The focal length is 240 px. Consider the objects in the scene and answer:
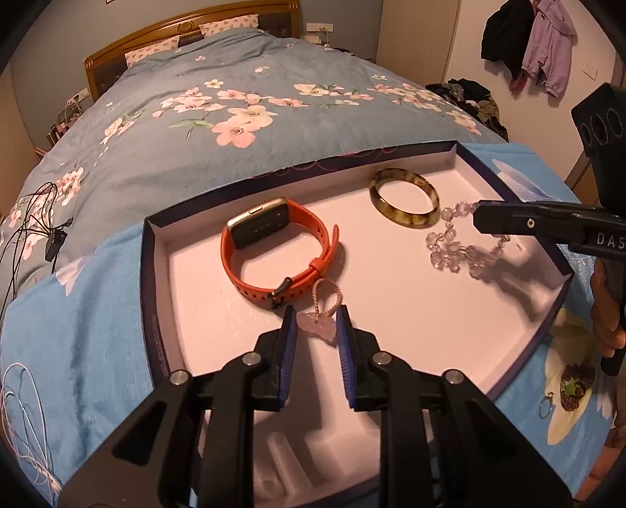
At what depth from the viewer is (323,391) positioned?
109 mm

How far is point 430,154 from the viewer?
0.676 ft

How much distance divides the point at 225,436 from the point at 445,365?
12.4cm

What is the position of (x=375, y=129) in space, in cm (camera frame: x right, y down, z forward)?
(11.2, -23.1, 40.2)

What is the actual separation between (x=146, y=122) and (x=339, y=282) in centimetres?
50.7

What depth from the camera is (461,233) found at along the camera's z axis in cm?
17.2

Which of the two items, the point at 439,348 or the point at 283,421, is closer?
the point at 283,421

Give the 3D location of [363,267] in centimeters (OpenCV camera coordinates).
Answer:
(3.1, 1.0, 15.2)

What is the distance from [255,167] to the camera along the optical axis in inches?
12.65

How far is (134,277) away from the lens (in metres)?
0.138

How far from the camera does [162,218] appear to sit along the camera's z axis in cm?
13.9

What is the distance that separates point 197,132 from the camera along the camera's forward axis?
1.078 ft

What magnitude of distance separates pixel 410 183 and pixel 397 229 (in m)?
0.062

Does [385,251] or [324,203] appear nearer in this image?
[385,251]

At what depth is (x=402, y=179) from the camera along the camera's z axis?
204 millimetres

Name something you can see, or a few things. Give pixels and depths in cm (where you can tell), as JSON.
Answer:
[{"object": "orange smartwatch", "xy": [273, 258], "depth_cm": 15.3}, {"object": "mottled brown bangle", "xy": [403, 203]}, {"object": "light blue floral cloth", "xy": [78, 320]}, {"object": "pink stone pendant", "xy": [318, 326], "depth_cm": 12.6}, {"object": "ring", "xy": [545, 402]}, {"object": "shallow dark-rimmed box", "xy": [156, 250], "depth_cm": 13.7}]

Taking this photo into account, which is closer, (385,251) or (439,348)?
(439,348)

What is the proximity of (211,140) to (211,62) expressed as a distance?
1071 millimetres
